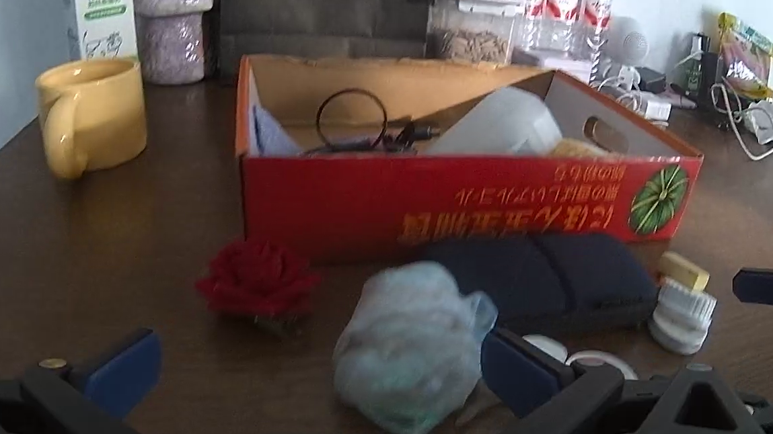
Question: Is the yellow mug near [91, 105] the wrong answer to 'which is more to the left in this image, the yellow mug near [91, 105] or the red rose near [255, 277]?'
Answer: no

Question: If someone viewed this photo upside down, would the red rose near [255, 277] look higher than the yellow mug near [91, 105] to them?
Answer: yes

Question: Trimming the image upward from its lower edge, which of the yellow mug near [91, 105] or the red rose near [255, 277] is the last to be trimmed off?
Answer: the yellow mug

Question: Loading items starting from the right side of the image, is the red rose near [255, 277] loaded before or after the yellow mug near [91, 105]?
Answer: before

